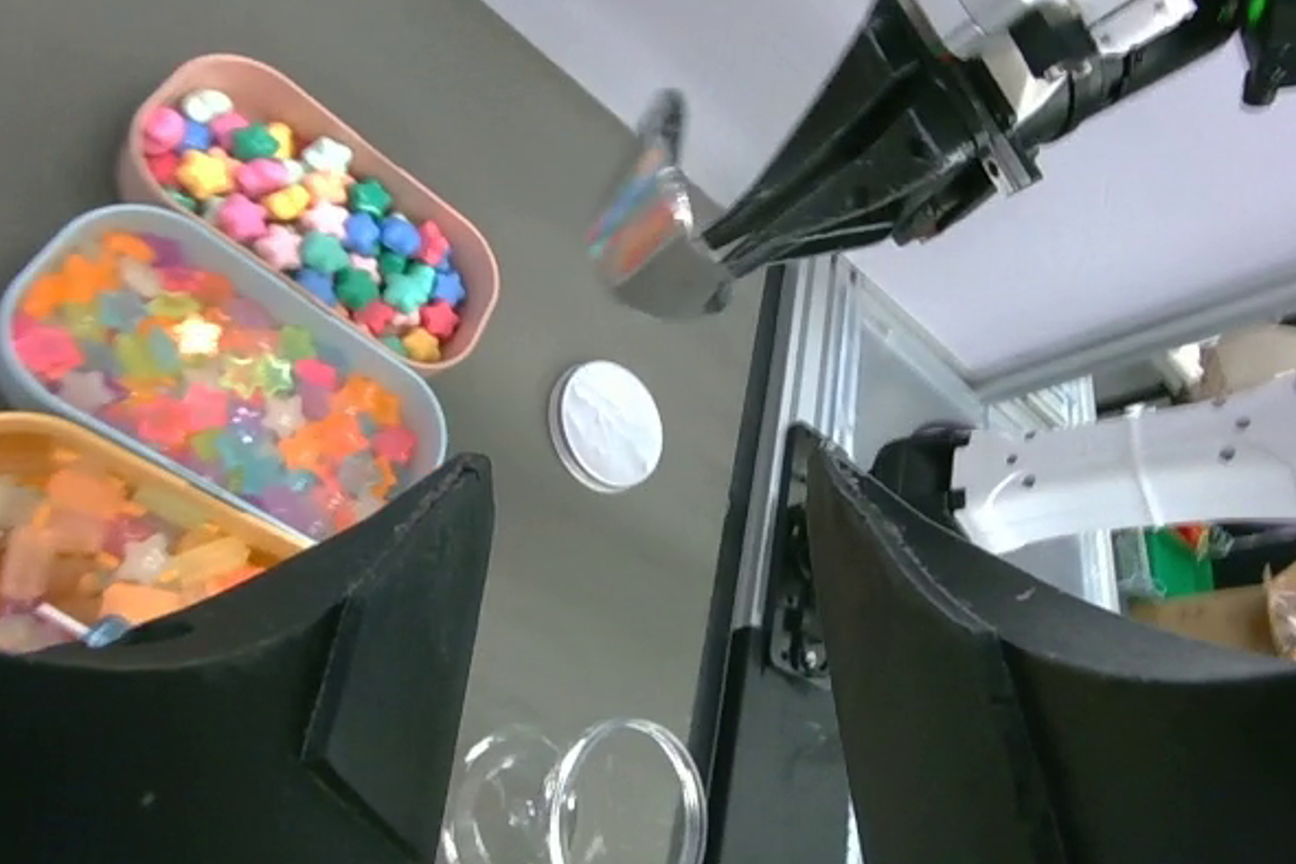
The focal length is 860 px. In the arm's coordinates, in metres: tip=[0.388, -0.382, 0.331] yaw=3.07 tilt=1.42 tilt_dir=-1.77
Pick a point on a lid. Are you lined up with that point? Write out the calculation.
Lid: pixel (608, 430)
Going straight down, the gripper lands at: (188, 679)
Offset right in the picture ≈ 0.210 m
Offset up in the picture ≈ 0.173 m
Picture right, in the arm's axes = (cos(yaw), sin(yaw)) = (cos(3.07), sin(3.07)) = (-0.997, 0.072)
Picture up, in the arm's axes = (-sin(yaw), cos(yaw)) = (-0.072, -0.997)
Move = offset right · picture right + offset up · picture up = 0.210 · (-0.997, 0.072) + 0.173 · (-0.072, -0.997) = (-0.222, -0.157) m
Target = tip + move = (0.388, -0.382) + (-0.222, -0.157) = (0.166, -0.539) m
Distance to move = √((-0.222)² + (-0.157)²) = 0.272 m
Lined up (within 0.02 m)? 0.272 ≥ 0.02, so no
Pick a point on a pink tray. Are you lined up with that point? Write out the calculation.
Pink tray: pixel (266, 95)
Going straight down, the gripper lands at: (188, 679)
Offset right in the picture ≈ -0.042 m (measured in the arm's xy plane; from this camera angle, the point appears right of the landing spot)
Offset up in the picture ≈ 0.278 m
Picture right, in the arm's axes = (cos(yaw), sin(yaw)) = (cos(3.07), sin(3.07)) = (-0.997, 0.072)
Picture up, in the arm's axes = (-sin(yaw), cos(yaw)) = (-0.072, -0.997)
Move = offset right · picture right + offset up · picture up = -0.042 · (-0.997, 0.072) + 0.278 · (-0.072, -0.997) = (0.022, -0.280) m
Target = tip + move = (0.388, -0.382) + (0.022, -0.280) = (0.410, -0.662) m
Distance to move = √(0.022² + (-0.280)²) = 0.281 m
Lined up (within 0.02 m)? 0.281 ≥ 0.02, so no
